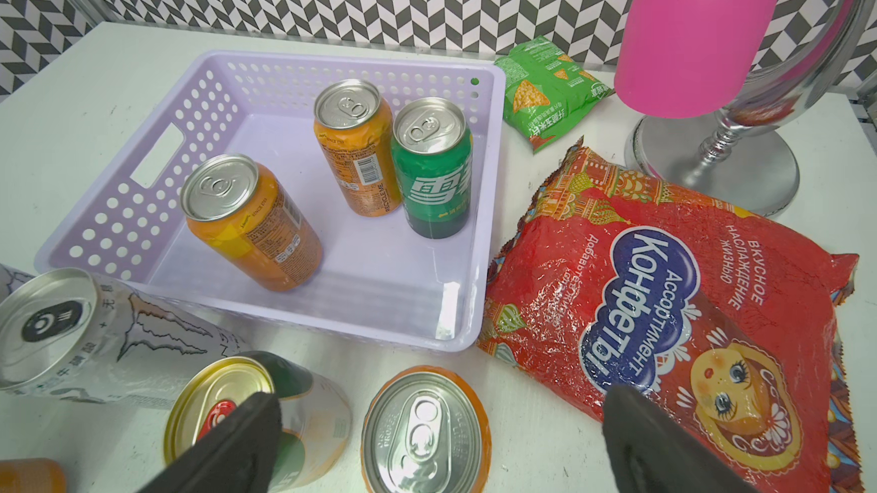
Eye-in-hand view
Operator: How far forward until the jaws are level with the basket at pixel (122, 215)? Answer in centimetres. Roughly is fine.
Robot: 22 cm.
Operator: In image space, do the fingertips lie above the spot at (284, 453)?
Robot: Yes.
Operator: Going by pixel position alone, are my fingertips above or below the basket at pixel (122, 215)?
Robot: Below.
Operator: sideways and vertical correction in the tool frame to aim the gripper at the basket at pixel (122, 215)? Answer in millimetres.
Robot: Left by 287 mm / down by 60 mm.
